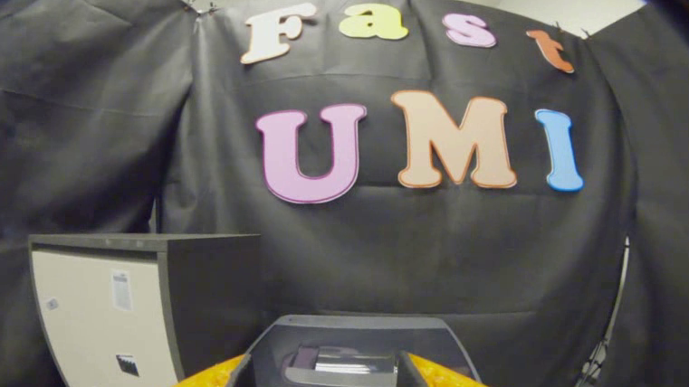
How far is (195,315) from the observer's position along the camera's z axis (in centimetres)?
30.7

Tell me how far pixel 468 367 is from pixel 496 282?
41.8 cm

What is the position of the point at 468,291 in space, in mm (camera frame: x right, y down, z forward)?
(328, 279, 683)

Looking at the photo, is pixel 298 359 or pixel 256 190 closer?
pixel 298 359

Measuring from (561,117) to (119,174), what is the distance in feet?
4.238

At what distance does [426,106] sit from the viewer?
0.749 meters

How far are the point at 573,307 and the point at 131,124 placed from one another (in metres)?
1.430

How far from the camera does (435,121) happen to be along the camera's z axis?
2.431ft

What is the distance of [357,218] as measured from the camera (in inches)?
29.29

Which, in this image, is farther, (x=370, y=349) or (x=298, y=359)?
(x=370, y=349)

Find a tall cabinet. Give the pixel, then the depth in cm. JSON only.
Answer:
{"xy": [108, 322], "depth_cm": 27.2}

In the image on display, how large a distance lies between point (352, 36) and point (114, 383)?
1152mm

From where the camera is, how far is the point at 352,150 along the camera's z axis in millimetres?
764

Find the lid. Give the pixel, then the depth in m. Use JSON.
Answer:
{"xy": [339, 363], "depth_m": 0.392}

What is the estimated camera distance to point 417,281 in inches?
27.75

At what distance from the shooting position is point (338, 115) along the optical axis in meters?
0.782

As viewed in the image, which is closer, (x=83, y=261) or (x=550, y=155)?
(x=83, y=261)

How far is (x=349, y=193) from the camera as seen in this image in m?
0.756

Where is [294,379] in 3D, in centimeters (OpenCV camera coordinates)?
(-6.9, 29.7, 33.4)
